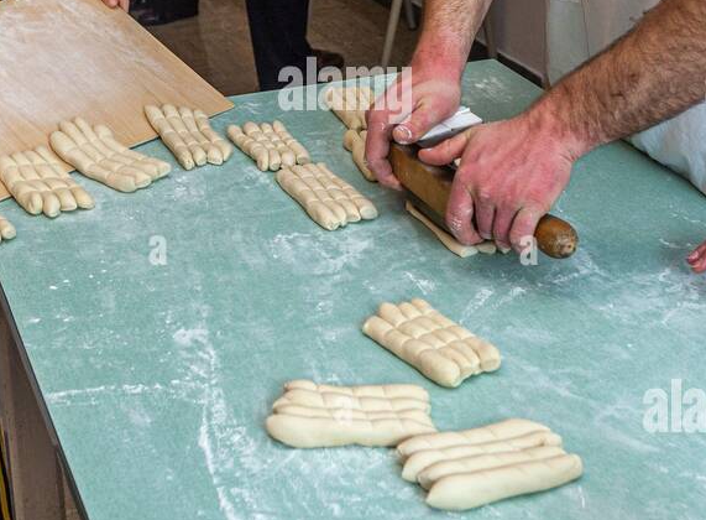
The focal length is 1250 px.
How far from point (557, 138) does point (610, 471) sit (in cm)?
47

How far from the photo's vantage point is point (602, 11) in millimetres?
1902

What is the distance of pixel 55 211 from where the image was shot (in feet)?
5.55

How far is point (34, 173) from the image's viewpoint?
1767mm

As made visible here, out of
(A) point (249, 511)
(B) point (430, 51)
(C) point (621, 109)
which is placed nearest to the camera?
(A) point (249, 511)

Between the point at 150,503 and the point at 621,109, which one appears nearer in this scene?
the point at 150,503

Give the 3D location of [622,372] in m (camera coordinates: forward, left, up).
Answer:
(1.34, -0.28, -0.12)

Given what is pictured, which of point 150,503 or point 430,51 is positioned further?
point 430,51

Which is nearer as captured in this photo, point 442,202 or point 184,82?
point 442,202

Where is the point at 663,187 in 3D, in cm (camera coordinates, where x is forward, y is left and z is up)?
(178, -44, 10)

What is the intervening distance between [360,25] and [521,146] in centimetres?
426

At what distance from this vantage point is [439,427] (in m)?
1.25

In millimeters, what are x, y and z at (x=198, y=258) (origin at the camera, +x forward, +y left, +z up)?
(1586, 195, 3)

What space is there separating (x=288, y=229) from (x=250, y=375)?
1.21 ft

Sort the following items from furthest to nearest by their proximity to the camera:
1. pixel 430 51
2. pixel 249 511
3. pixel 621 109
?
pixel 430 51, pixel 621 109, pixel 249 511

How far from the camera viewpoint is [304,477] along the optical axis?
117cm

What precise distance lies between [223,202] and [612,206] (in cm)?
54

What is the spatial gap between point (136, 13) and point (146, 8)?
8 centimetres

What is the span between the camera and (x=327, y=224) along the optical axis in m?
1.65

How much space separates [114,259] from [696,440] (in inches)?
29.4

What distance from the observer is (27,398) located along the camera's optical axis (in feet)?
5.95

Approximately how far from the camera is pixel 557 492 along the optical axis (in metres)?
1.16

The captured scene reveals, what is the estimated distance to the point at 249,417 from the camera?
4.13 ft
